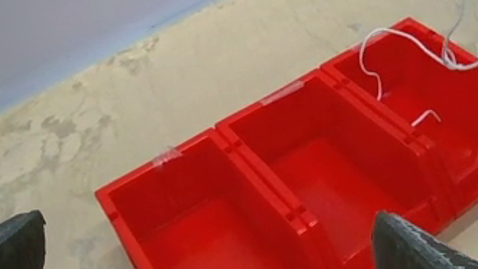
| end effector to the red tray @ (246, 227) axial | 19.7 cm. |
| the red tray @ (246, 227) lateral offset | 1.8 cm right. |
